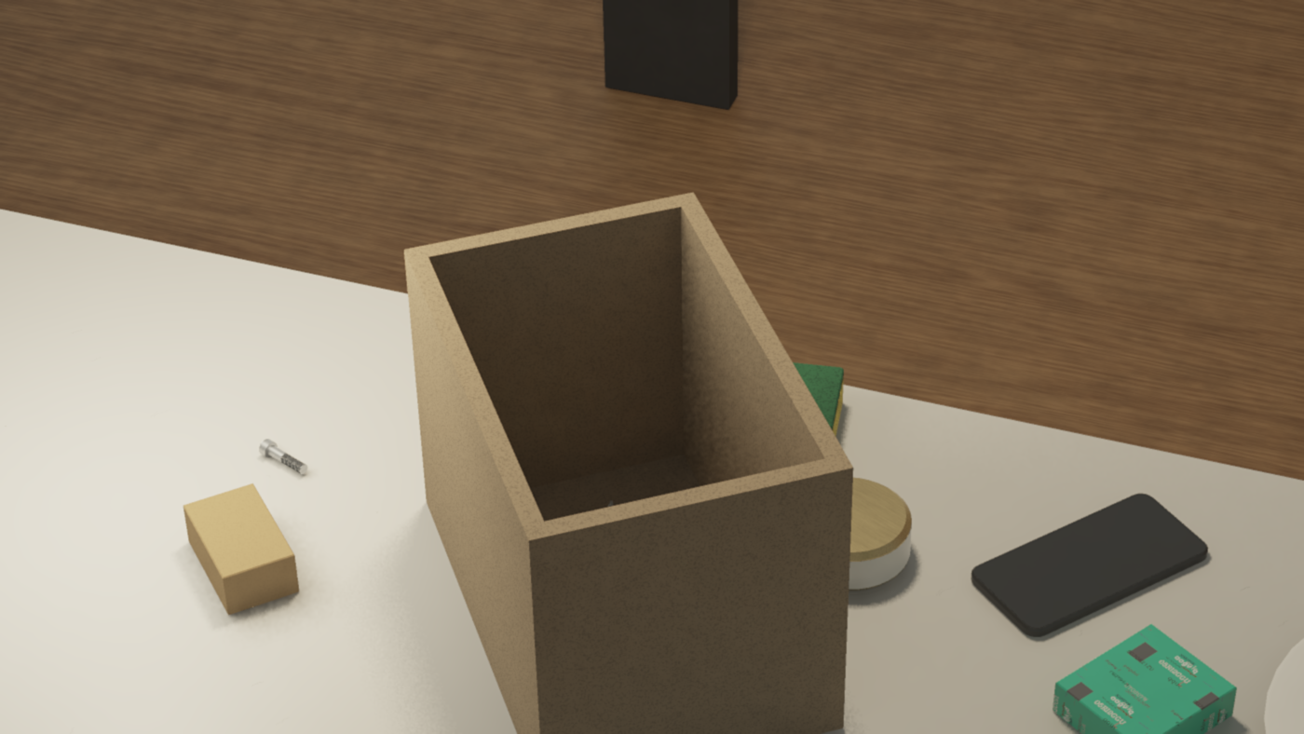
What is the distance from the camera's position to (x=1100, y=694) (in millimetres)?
1786

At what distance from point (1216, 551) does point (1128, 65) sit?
2114 millimetres

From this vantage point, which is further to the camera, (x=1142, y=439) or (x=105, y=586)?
(x=1142, y=439)

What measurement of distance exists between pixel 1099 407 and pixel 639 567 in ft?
5.86

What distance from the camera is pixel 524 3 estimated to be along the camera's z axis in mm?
4106

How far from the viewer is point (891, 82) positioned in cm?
392.5

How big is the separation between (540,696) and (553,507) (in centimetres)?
28.9

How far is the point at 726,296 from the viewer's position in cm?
181.2

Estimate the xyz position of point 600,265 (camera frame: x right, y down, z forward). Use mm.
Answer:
(-35, -68, 1886)

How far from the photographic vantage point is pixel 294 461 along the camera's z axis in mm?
2003

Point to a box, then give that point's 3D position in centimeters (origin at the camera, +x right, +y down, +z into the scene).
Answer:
[1145, 690], at (31.4, 20.6, 178.8)

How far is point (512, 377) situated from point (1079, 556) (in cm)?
40.5

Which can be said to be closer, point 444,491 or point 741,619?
point 741,619

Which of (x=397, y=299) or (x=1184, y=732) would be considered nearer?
(x=1184, y=732)

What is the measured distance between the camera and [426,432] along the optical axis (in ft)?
6.28

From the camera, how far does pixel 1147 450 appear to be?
201.3 cm

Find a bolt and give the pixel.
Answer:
(281, 455)

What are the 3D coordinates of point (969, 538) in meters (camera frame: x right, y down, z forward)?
(0.219, 0.119, 1.942)

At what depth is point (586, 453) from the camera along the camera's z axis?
1.98 m
